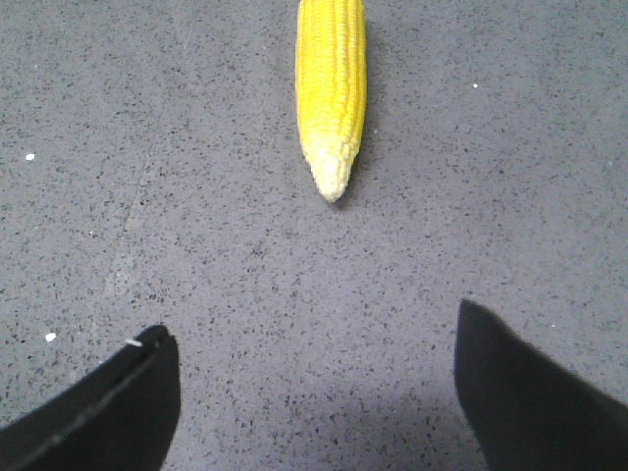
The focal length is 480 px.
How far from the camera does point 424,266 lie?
0.286 m

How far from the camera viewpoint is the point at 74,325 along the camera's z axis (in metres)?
0.268

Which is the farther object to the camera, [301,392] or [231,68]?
[231,68]

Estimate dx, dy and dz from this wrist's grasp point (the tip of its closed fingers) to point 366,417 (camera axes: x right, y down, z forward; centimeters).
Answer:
(2.5, 6.5, 12.7)

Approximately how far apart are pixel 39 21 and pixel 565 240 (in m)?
0.432

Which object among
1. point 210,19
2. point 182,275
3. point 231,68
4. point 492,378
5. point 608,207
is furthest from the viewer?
point 210,19

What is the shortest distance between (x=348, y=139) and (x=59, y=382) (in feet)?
0.678

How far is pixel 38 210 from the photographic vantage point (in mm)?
307

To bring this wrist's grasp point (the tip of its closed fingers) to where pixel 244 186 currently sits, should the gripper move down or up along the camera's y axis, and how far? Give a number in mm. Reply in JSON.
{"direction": "up", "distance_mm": 56}

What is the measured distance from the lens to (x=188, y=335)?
26.5cm

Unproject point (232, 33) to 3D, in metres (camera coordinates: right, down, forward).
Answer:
(-0.064, -0.155, 0.396)

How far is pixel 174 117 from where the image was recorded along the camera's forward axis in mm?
348

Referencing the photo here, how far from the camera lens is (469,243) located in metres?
0.293

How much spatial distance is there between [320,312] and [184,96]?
19.5 cm

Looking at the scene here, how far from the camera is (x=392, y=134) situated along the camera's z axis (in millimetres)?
339

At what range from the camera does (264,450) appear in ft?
0.773

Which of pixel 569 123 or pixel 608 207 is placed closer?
pixel 608 207

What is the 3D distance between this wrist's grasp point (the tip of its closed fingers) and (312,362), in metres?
0.147

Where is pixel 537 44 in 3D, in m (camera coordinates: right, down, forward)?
(0.180, -0.143, 0.387)

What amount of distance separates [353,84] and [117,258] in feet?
0.592

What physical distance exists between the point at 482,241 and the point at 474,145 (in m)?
0.076

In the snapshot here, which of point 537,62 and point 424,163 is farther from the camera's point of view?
point 537,62

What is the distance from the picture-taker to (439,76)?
0.369 metres

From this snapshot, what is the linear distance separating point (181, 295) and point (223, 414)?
7.1cm

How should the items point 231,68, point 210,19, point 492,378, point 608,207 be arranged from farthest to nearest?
point 210,19
point 231,68
point 608,207
point 492,378

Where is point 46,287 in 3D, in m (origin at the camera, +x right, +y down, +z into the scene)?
(-0.152, 0.036, 0.280)

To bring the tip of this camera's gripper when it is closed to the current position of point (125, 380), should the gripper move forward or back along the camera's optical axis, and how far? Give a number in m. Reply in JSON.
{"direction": "back", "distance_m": 0.029}
